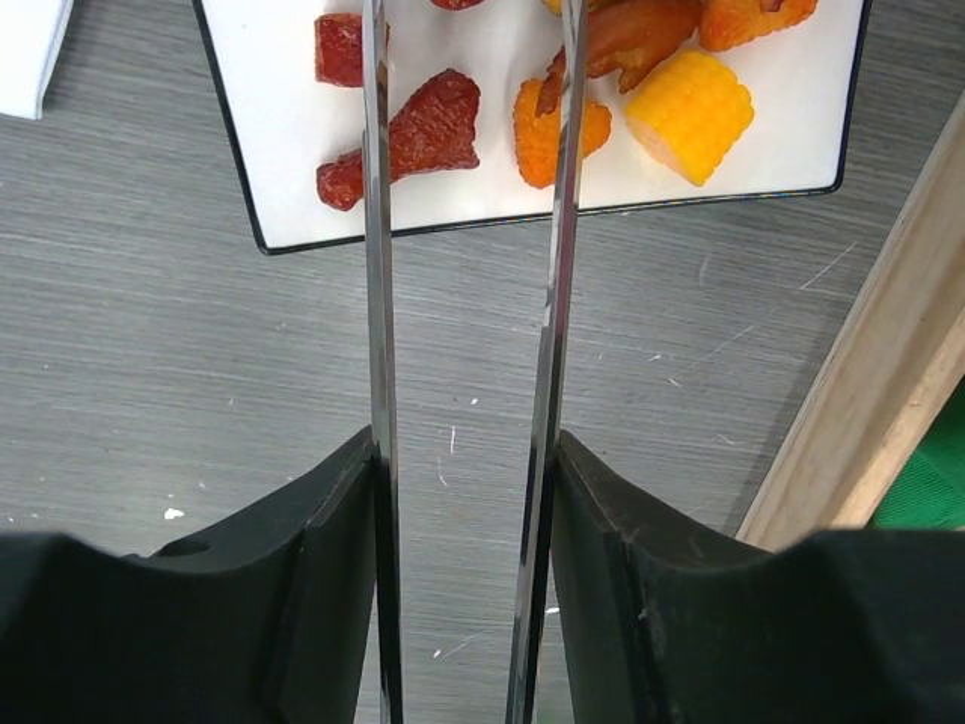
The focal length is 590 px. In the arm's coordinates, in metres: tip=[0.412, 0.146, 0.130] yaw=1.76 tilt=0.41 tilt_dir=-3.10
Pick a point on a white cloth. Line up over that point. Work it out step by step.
White cloth: pixel (32, 23)
Going straight down, the gripper lands at: (452, 288)
Error right in the picture: about -0.131 m
Error up in the picture: about 0.096 m
Picture right, in the arm's axes = (cos(yaw), sin(yaw)) = (cos(1.76), sin(1.76)) = (-0.188, 0.982)
Picture up, in the arm's axes = (-sin(yaw), cos(yaw)) = (-0.982, -0.188)
Move = error right * picture right + error up * picture up = -0.131 * (-0.188, 0.982) + 0.096 * (-0.982, -0.188) = (-0.070, -0.147) m
New position = tip + move = (0.412, 0.146) + (-0.070, -0.147) = (0.342, -0.001) m
Length of the move = sqrt((-0.070)^2 + (-0.147)^2) = 0.163 m
Lined up before moving (within 0.02 m)? 0.163 >= 0.02, so no
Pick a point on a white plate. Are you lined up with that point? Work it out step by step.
White plate: pixel (290, 121)
Going straight down, the gripper lands at: (452, 288)
Error right in the picture: about -0.054 m
Error up in the picture: about 0.067 m
Picture right, in the arm's axes = (cos(yaw), sin(yaw)) = (cos(1.76), sin(1.76)) = (-0.188, 0.982)
Picture up, in the arm's axes = (-sin(yaw), cos(yaw)) = (-0.982, -0.188)
Move = error right * picture right + error up * picture up = -0.054 * (-0.188, 0.982) + 0.067 * (-0.982, -0.188) = (-0.056, -0.066) m
New position = tip + move = (0.412, 0.146) + (-0.056, -0.066) = (0.356, 0.080) m
Length of the move = sqrt((-0.056)^2 + (-0.066)^2) = 0.087 m
Lined up (within 0.02 m)? 0.087 >= 0.02, so no
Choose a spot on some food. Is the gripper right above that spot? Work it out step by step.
Food: pixel (691, 109)
Going straight down, the gripper lands at: (452, 288)
Error right in the picture: about 0.073 m
Error up in the picture: about 0.073 m
Picture right, in the arm's axes = (cos(yaw), sin(yaw)) = (cos(1.76), sin(1.76)) = (-0.188, 0.982)
Picture up, in the arm's axes = (-sin(yaw), cos(yaw)) = (-0.982, -0.188)
Move = error right * picture right + error up * picture up = 0.073 * (-0.188, 0.982) + 0.073 * (-0.982, -0.188) = (-0.085, 0.058) m
New position = tip + move = (0.412, 0.146) + (-0.085, 0.058) = (0.327, 0.204) m
Length of the move = sqrt((-0.085)^2 + 0.058^2) = 0.103 m
Lined up (within 0.02 m)? 0.103 >= 0.02, so no
